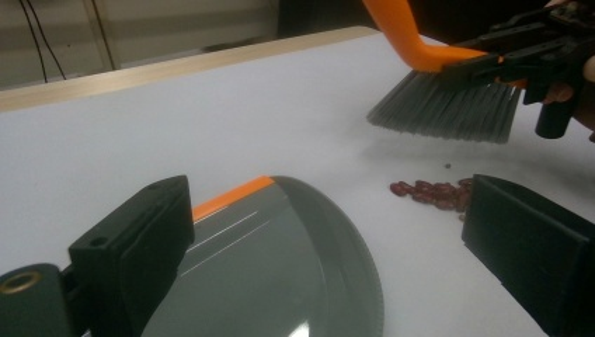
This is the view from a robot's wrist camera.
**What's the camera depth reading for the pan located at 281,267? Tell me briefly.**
18.9 centimetres or so.

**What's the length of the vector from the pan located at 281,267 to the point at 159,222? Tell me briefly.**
13.2 centimetres

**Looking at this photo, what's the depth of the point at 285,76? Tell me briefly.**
Its depth is about 40.6 centimetres.

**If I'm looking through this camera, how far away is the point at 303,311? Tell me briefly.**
Estimated at 17.1 centimetres.

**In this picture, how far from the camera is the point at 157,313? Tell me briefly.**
16.1 centimetres.

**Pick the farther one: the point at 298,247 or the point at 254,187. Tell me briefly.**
I think the point at 254,187.

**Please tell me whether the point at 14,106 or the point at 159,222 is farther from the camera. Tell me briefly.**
The point at 14,106, I'd say.

